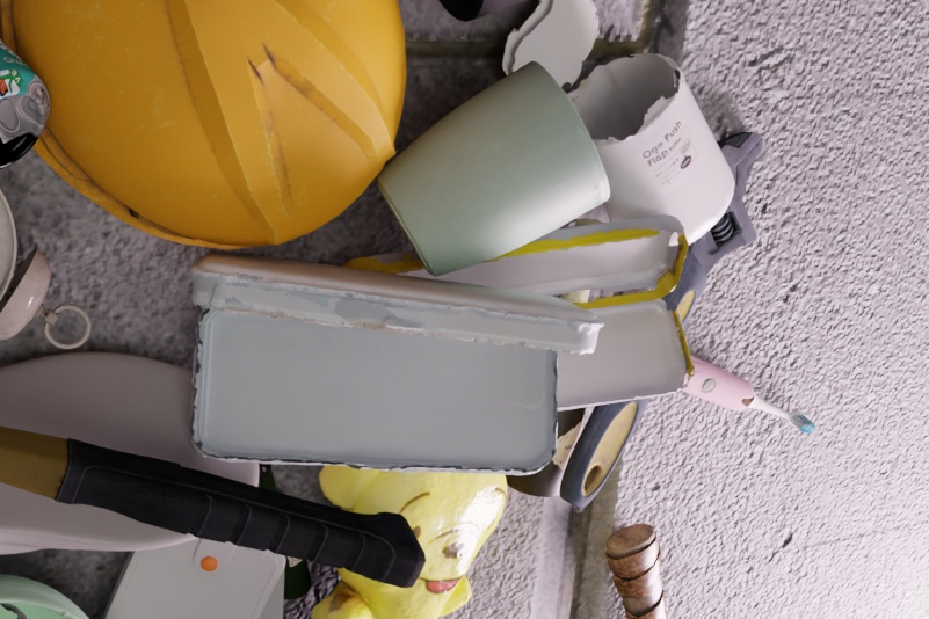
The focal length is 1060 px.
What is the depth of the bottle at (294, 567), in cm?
67.6
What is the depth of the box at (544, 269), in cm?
63.7
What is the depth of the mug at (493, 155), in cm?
58.2
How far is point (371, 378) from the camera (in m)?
0.512
